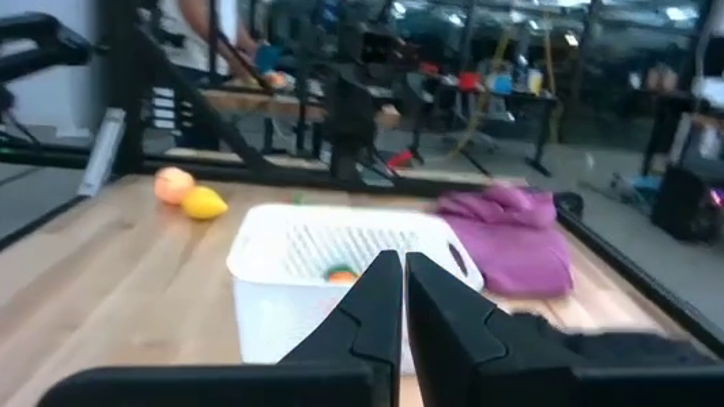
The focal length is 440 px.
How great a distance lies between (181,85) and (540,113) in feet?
13.246

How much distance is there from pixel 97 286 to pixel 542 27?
168.32 inches

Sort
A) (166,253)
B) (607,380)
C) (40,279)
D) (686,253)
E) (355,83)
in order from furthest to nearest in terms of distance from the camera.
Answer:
(686,253) > (355,83) > (166,253) > (40,279) > (607,380)

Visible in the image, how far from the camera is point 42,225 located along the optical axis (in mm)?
538

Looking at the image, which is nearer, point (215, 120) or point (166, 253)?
point (166, 253)

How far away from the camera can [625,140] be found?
4261 mm

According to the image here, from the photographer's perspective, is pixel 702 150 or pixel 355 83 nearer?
pixel 355 83

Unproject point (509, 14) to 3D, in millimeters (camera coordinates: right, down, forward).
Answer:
(1306, -1674, 3846)

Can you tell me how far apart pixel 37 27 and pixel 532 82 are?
3.987m

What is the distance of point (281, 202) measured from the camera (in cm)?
70.2

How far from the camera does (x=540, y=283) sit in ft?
1.644

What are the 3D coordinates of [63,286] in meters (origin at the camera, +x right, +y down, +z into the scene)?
(-0.285, 0.079, 0.426)

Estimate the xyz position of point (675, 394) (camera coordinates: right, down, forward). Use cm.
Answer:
(2.6, 1.6, 3.6)

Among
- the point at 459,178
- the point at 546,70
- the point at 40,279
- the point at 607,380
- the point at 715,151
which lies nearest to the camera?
the point at 607,380

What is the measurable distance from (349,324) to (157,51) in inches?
29.58

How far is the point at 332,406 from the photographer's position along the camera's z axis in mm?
36

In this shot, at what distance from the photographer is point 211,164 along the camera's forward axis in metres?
0.797

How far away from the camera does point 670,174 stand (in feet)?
10.894

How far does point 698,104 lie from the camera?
11.426 feet

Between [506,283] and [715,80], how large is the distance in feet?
13.635

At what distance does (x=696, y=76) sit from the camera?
3.569 meters

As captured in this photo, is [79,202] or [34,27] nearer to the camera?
[79,202]

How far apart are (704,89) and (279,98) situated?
144.09 inches
